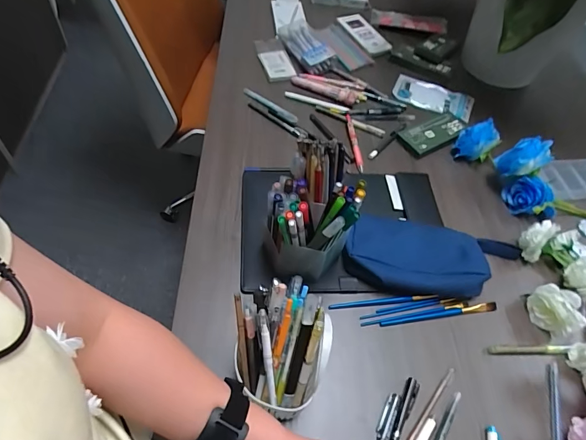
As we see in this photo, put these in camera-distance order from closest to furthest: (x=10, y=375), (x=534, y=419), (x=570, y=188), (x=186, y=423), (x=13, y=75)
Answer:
1. (x=10, y=375)
2. (x=186, y=423)
3. (x=534, y=419)
4. (x=570, y=188)
5. (x=13, y=75)

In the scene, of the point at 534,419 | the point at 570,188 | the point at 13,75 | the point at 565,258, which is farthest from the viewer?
the point at 13,75

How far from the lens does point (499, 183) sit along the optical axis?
0.711 metres

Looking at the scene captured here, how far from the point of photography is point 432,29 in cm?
101.7

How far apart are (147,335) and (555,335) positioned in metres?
0.558

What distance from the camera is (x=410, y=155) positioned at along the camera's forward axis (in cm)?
75.3

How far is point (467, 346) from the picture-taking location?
531 mm

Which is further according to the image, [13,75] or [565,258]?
[13,75]

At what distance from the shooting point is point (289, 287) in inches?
17.40

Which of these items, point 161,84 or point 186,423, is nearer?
point 186,423

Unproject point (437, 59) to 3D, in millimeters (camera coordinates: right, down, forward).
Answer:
(340, -375, 943)

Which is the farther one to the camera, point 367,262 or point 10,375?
point 367,262

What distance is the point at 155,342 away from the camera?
0.319 meters

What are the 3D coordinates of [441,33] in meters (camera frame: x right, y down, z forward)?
(0.368, -0.460, 0.999)

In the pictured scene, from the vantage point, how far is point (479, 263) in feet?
1.830

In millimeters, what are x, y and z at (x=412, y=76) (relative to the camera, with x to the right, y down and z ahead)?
(277, -331, 930)

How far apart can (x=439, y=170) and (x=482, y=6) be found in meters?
0.380

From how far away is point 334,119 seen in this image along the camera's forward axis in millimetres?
793

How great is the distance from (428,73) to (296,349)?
2.533ft

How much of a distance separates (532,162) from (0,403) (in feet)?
2.411

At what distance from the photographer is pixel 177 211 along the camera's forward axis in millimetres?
1423

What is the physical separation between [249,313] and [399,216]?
348mm

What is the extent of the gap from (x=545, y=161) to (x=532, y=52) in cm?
38.5
